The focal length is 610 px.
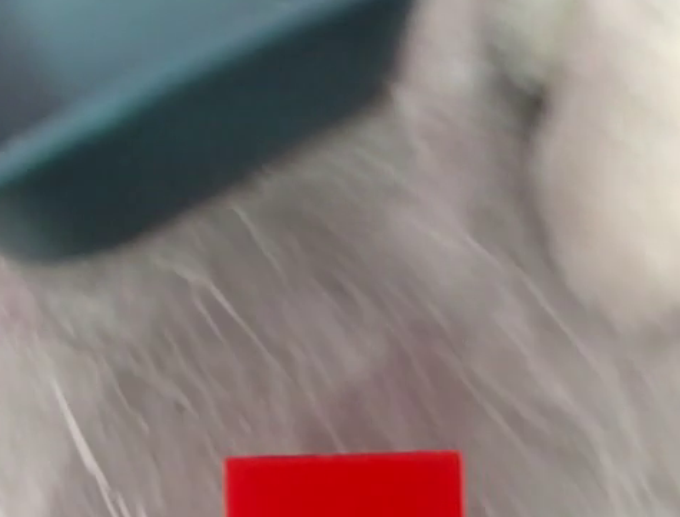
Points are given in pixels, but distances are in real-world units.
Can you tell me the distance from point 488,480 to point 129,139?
106 mm

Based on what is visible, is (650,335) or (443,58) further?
(443,58)

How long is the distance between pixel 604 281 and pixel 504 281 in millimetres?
27

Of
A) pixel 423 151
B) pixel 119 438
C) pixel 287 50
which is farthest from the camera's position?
pixel 423 151

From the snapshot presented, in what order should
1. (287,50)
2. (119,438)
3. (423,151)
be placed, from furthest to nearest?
(423,151)
(119,438)
(287,50)

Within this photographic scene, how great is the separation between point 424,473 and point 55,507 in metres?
0.10

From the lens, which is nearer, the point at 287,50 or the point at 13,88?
the point at 287,50

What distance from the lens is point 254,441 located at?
0.13 metres

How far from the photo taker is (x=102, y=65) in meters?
0.17

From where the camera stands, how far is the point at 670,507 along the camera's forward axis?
5.02 inches

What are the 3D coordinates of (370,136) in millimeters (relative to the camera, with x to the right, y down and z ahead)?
(8, -33, 162)

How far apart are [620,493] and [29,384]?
5.98 inches

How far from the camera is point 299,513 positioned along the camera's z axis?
0.07 meters

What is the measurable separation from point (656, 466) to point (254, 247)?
118 millimetres

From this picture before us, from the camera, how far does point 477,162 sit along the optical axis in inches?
6.29

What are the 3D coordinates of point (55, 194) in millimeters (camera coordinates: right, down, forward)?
(-51, -12, 99)

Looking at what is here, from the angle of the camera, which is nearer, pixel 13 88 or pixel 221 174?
pixel 221 174

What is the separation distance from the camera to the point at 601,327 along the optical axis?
0.474 ft

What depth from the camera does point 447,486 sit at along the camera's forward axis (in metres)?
0.07

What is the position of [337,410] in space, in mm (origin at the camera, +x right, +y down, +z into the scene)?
(-1, 35, 137)

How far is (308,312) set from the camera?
0.474 feet

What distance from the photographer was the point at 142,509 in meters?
0.13

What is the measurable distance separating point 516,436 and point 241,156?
0.09m
